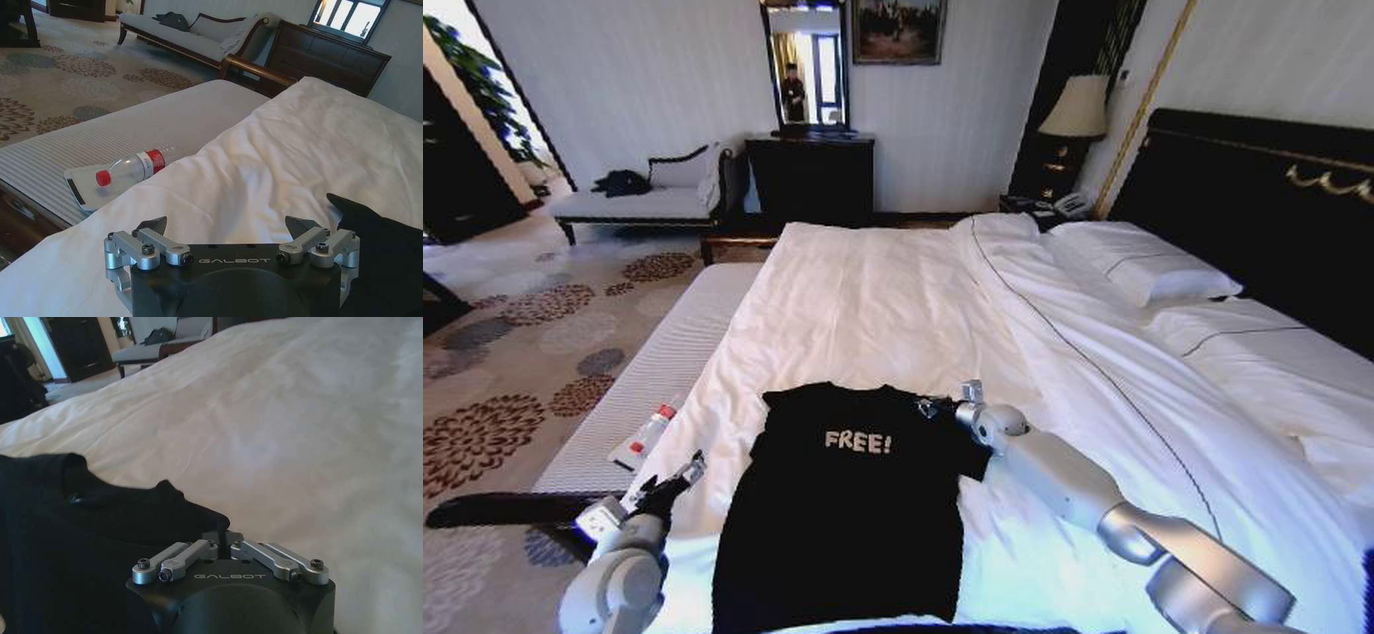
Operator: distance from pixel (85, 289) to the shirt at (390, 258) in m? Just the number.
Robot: 0.34
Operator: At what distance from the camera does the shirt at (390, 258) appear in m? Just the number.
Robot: 0.32
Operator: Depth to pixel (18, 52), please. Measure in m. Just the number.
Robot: 2.12
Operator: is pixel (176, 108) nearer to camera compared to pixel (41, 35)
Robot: Yes
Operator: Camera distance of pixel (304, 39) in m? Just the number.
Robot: 2.64
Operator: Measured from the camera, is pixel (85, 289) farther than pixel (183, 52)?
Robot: No
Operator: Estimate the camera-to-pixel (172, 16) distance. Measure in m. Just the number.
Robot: 3.28
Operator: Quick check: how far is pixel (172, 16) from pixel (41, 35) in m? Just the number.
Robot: 1.48
